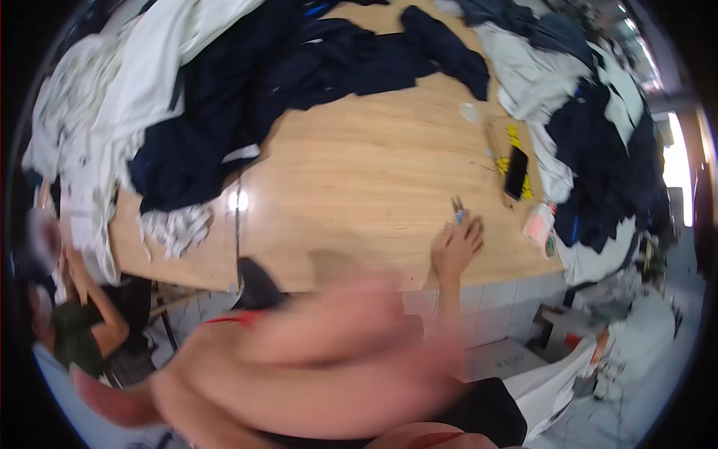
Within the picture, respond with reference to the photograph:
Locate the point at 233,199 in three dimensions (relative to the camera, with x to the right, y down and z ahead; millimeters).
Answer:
(-300, -56, 476)

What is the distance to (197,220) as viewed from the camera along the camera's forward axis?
0.445 metres

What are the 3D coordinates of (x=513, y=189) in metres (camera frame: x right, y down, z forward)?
(0.440, -0.098, 0.557)

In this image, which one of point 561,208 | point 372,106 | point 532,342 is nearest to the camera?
point 372,106

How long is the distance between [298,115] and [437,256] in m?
0.480

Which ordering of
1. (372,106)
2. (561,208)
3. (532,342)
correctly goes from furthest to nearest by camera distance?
(532,342), (561,208), (372,106)

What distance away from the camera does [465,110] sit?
564 mm

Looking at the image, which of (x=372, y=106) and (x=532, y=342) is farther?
(x=532, y=342)

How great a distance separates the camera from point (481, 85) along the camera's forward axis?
0.542 meters

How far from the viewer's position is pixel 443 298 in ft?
1.696

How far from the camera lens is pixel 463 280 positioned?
59.5cm

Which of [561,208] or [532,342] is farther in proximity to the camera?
[532,342]

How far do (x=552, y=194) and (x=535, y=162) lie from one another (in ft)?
0.419

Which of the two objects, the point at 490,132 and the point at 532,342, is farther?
the point at 532,342

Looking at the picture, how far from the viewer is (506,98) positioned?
56.7cm

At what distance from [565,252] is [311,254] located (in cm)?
91.5

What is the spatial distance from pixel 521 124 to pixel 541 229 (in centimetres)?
34.8

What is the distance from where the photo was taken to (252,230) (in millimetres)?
489

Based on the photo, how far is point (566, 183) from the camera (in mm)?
527

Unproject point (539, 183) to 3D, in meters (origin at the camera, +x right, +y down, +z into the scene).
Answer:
(0.580, -0.128, 0.579)

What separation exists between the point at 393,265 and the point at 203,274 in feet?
1.566

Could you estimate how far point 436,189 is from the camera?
0.555m

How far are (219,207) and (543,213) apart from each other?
2.979 ft
